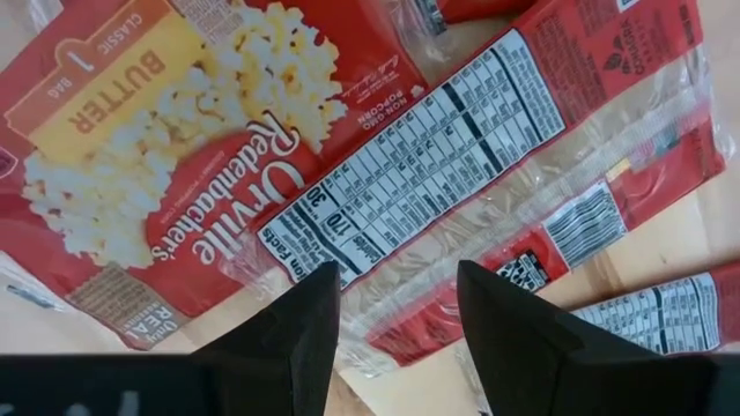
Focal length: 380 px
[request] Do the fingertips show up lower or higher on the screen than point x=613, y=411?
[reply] Higher.
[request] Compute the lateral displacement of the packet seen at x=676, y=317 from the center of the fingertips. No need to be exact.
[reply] 0.14 m to the right.
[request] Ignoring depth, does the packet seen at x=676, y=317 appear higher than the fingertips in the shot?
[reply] No.
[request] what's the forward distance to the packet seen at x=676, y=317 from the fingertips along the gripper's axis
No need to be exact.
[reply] About 0.06 m.
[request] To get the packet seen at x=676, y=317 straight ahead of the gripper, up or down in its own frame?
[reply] Down.
